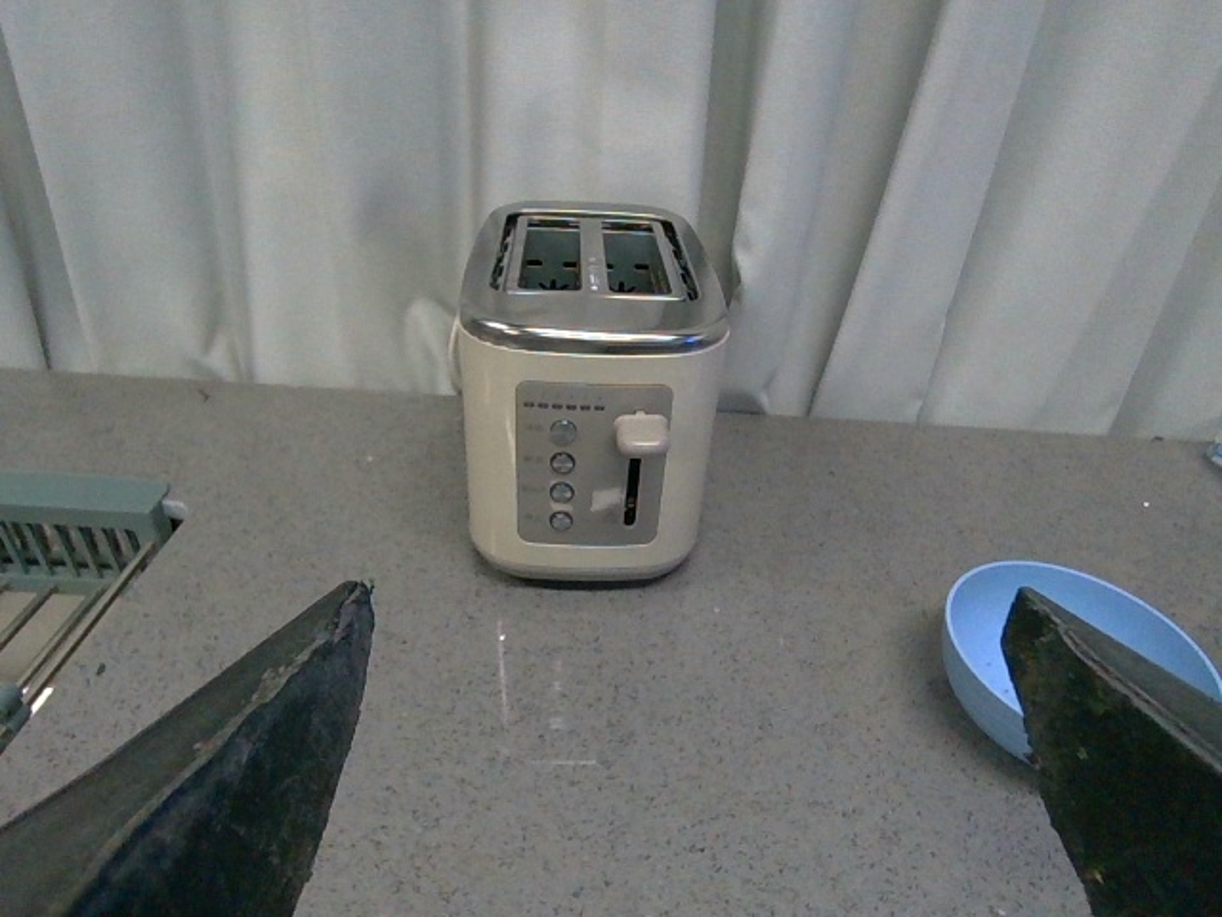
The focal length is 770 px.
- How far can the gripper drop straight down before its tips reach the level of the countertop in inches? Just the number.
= 10.5
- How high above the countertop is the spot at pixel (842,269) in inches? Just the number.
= 5.6
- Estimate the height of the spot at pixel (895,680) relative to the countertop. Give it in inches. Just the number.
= 0.0
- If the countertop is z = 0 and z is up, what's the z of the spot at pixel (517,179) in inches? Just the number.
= 7.9
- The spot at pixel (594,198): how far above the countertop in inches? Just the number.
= 7.5
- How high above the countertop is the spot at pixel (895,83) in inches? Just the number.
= 11.3
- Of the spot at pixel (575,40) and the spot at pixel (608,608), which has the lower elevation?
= spot at pixel (608,608)
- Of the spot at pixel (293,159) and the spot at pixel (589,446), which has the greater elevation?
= spot at pixel (293,159)
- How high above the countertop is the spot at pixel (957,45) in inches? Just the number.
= 12.4
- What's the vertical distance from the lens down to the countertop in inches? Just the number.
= 13.2
